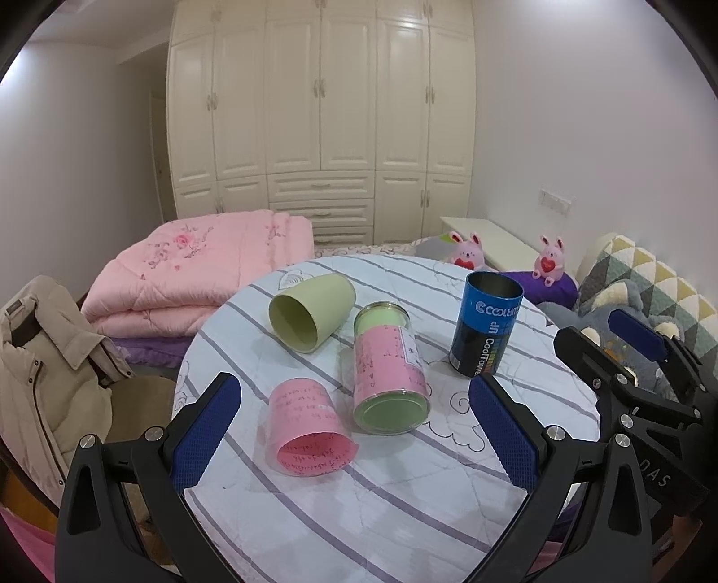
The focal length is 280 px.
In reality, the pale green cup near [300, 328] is 7.1 centimeters wide.
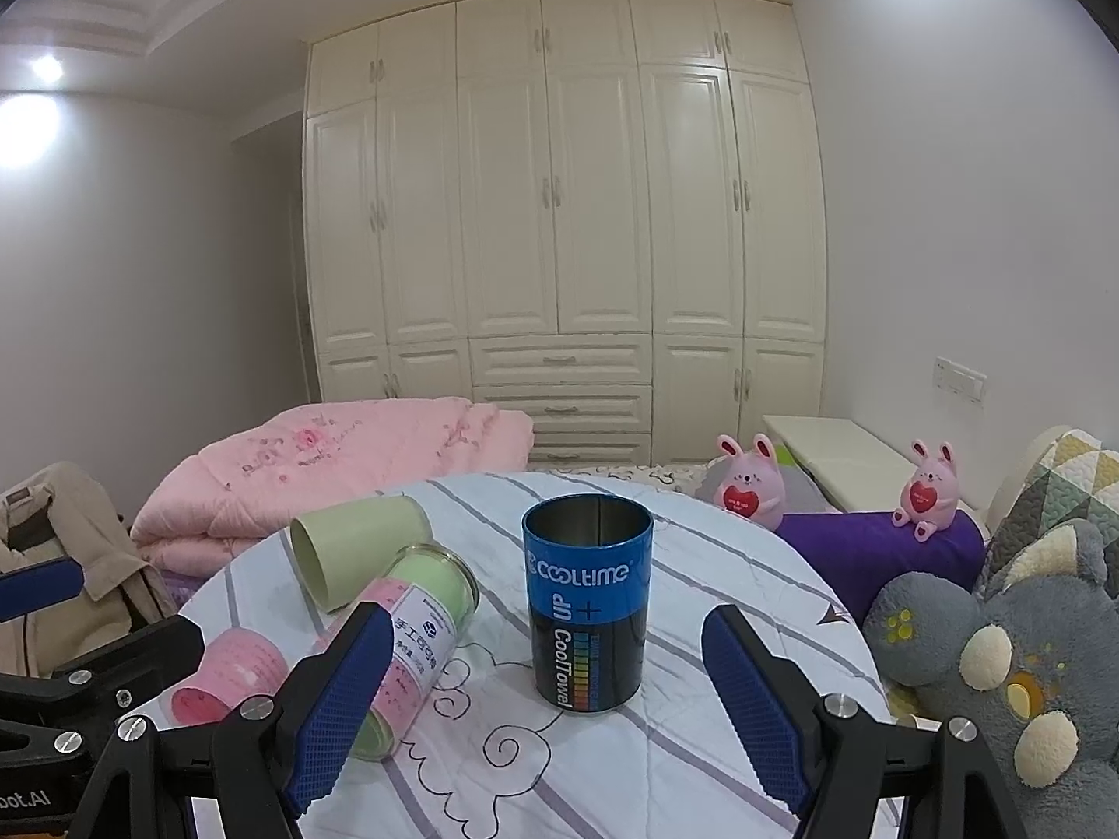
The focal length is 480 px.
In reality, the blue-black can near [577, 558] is 5.8 centimeters wide.
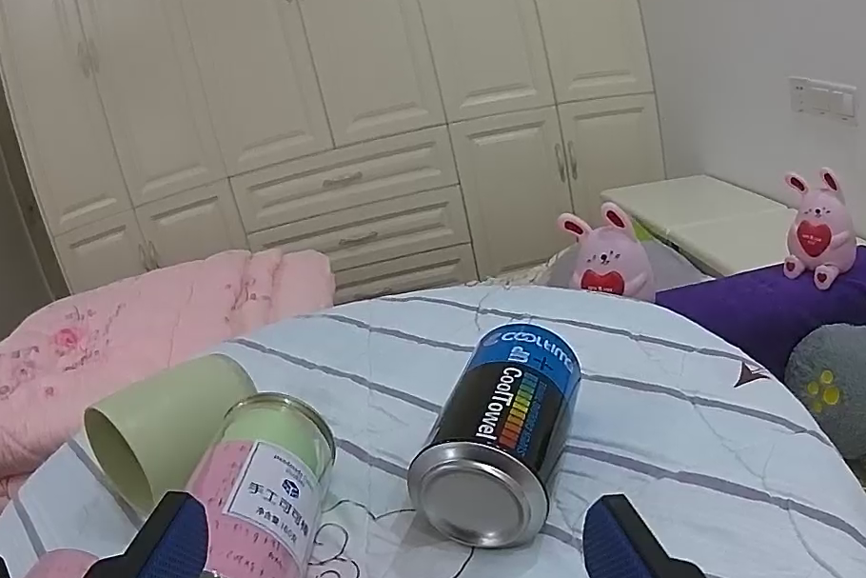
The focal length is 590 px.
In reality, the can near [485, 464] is 5.6 centimeters wide.
